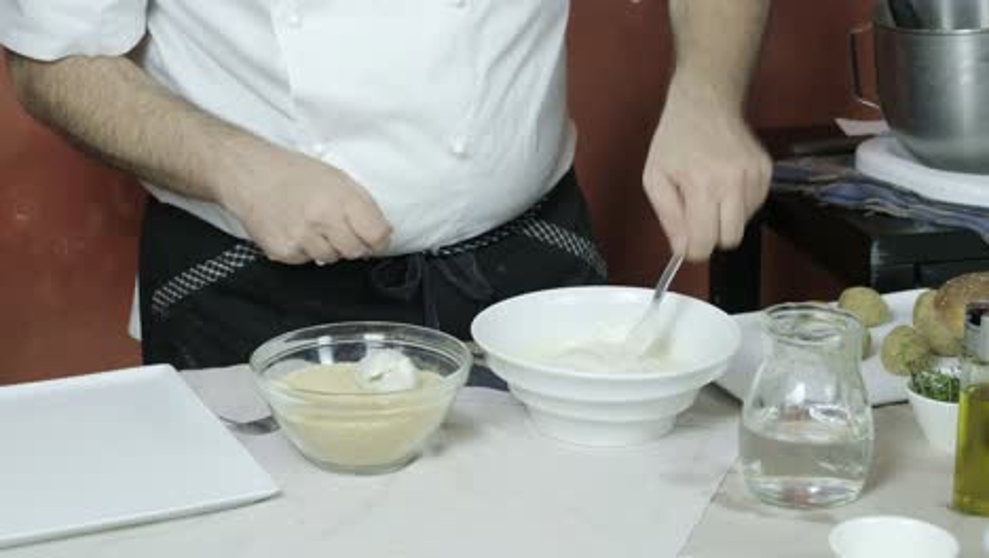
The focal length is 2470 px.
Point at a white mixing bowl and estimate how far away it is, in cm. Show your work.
Position in the image: (603, 389)
Endpoints: (487, 356), (725, 366)
Apparent size = sqrt((725 - 487)**2 + (366 - 356)**2) = 238 px
Real size ~ 21.8 cm
Distance = focal length * real size / apparent size = 2470 * 21.8 / 238 = 226.2 cm
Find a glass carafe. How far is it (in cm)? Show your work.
Position in the image: (808, 411)
Endpoints: (801, 506), (814, 305)
Apparent size = sqrt((814 - 801)**2 + (506 - 305)**2) = 201 px
Real size ~ 17.3 cm
Distance = focal length * real size / apparent size = 2470 * 17.3 / 201 = 212.6 cm
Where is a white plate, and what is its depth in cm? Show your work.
Position in the image: (869, 366)
Endpoints: (732, 362), (911, 324)
Apparent size = sqrt((911 - 732)**2 + (362 - 324)**2) = 183 px
Real size ~ 17.6 cm
Distance = focal length * real size / apparent size = 2470 * 17.6 / 183 = 237.6 cm
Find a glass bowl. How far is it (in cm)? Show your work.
Position in the image: (360, 411)
Endpoints: (263, 396), (465, 381)
Apparent size = sqrt((465 - 263)**2 + (396 - 381)**2) = 203 px
Real size ~ 17.9 cm
Distance = focal length * real size / apparent size = 2470 * 17.9 / 203 = 217.8 cm
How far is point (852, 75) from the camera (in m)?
3.55
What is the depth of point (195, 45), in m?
2.72
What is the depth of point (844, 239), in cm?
297.0
